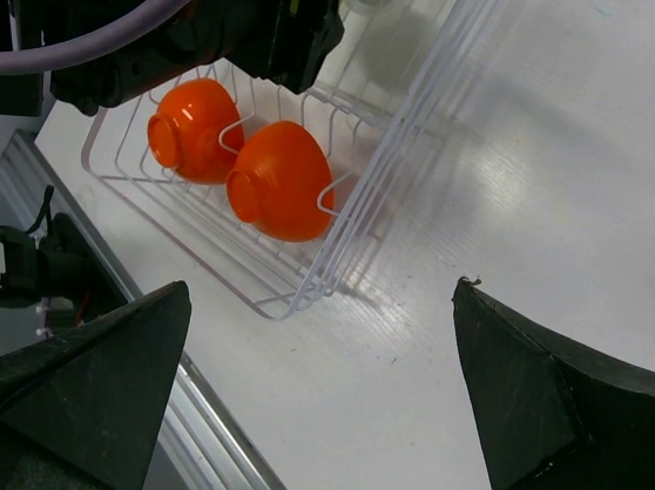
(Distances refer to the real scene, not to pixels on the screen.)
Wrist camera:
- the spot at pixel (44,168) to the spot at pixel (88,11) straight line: 61.8cm.
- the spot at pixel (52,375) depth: 8.1cm.
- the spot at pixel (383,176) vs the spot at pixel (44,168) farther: The spot at pixel (44,168).
